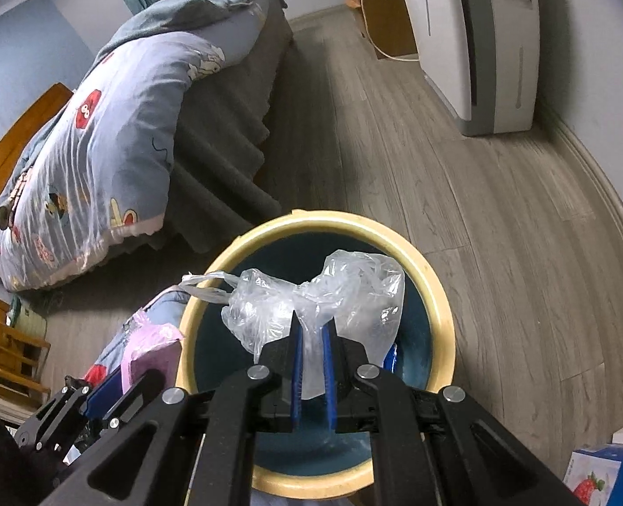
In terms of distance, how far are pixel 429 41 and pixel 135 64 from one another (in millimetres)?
706

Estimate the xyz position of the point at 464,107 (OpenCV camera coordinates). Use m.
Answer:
(0.372, -0.356, 0.517)

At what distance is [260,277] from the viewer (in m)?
0.147

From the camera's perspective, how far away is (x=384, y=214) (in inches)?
21.96

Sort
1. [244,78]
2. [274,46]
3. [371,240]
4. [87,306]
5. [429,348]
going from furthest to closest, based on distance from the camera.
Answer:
[274,46] → [87,306] → [244,78] → [371,240] → [429,348]

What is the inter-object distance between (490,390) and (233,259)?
16.75 inches

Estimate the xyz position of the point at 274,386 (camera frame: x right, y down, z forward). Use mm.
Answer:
(-11, 41, 77)

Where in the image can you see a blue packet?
(392, 357)

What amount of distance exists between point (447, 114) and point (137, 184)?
0.775 meters

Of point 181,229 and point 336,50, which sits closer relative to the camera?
point 181,229

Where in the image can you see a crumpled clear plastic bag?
(343, 293)

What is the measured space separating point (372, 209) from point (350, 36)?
137.9 cm

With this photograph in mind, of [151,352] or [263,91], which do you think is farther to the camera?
[263,91]

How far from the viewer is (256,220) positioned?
1.688 feet

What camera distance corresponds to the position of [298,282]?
32.7cm

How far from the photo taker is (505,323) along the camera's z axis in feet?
1.199

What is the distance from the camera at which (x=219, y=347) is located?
28.7cm

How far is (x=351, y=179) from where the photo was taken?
64.0 centimetres

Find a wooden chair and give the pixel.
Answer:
(10, 359)

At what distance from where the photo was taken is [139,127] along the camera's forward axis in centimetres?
24.8
